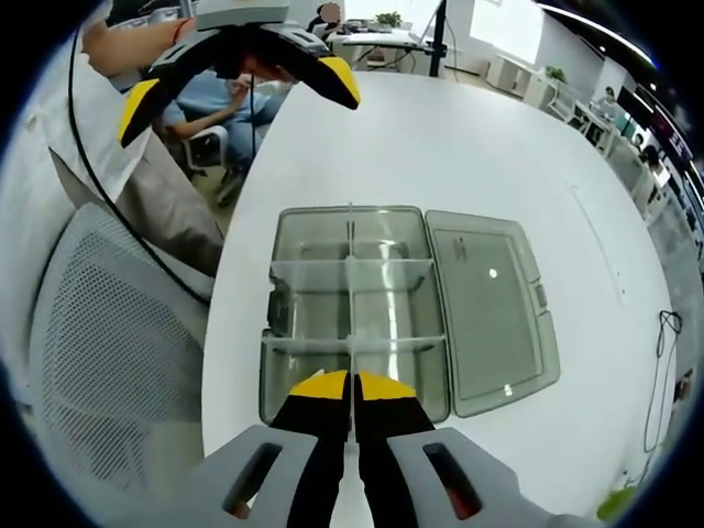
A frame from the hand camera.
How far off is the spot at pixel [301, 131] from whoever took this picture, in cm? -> 32.4
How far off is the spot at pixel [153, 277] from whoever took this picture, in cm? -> 14.6
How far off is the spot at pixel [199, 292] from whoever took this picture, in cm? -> 19.0
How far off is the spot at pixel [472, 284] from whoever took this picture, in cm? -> 17.3
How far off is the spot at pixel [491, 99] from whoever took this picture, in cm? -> 46.0
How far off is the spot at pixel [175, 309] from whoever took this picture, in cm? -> 16.4
